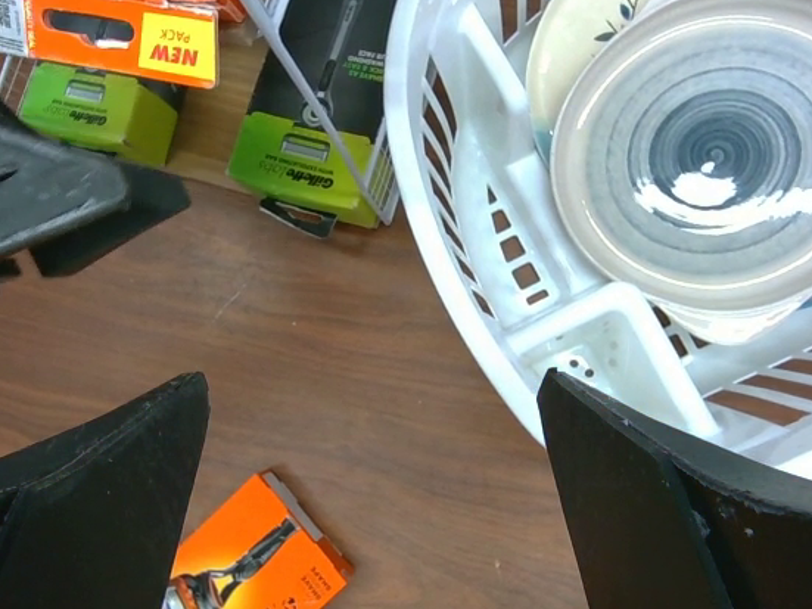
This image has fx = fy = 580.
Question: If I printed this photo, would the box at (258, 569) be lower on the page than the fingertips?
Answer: yes

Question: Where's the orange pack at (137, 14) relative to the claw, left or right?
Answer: left

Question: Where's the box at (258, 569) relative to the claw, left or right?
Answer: left

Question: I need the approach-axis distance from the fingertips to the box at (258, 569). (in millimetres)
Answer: 40

